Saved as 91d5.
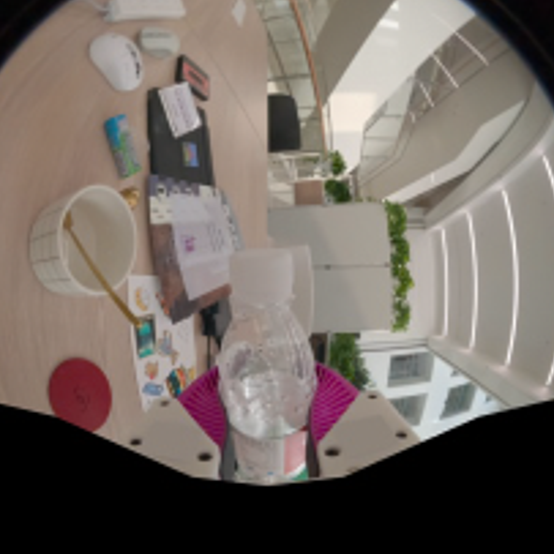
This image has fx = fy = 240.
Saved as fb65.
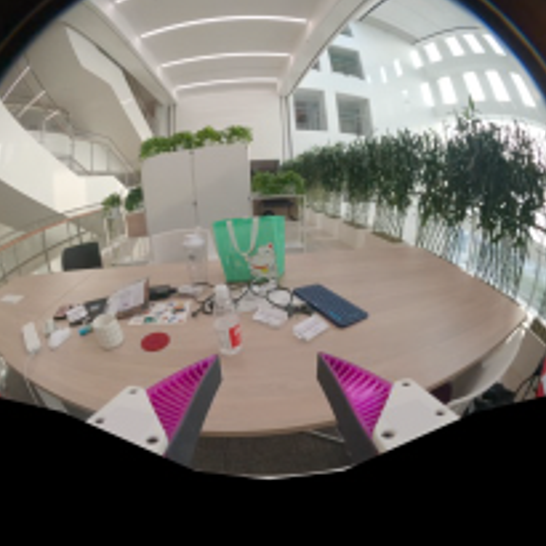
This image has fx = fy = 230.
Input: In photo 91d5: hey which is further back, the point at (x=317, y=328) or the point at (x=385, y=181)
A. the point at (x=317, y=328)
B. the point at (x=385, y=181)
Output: B
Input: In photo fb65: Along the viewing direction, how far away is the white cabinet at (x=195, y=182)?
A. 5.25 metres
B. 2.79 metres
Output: B
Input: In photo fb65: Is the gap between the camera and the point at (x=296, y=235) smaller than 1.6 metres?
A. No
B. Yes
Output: A
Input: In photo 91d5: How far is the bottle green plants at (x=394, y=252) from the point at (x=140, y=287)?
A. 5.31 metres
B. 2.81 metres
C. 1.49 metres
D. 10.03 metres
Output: B
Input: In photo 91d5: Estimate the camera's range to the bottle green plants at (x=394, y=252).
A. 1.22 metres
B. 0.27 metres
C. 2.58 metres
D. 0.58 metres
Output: C
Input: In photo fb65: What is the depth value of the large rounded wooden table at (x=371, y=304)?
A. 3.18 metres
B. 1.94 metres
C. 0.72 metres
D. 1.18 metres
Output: C
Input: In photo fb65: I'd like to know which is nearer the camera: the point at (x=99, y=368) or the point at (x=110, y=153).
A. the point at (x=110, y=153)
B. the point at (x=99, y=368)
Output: B
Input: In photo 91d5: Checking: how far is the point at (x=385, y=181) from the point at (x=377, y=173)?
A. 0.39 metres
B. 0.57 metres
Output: A
